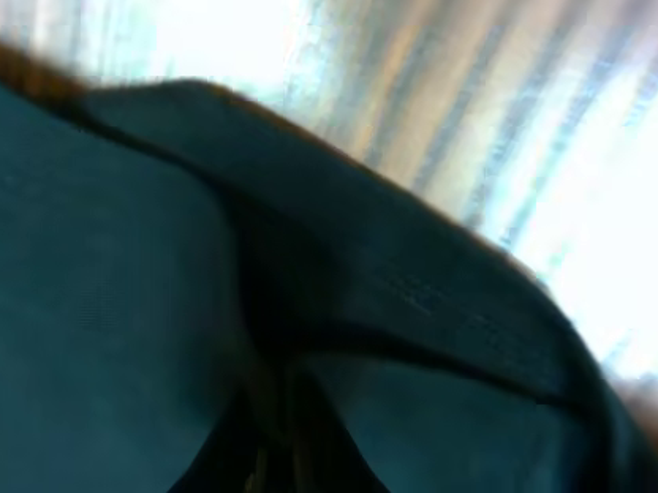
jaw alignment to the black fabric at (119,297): 37 millimetres left, then 3 millimetres up.
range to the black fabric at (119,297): 118 millimetres.
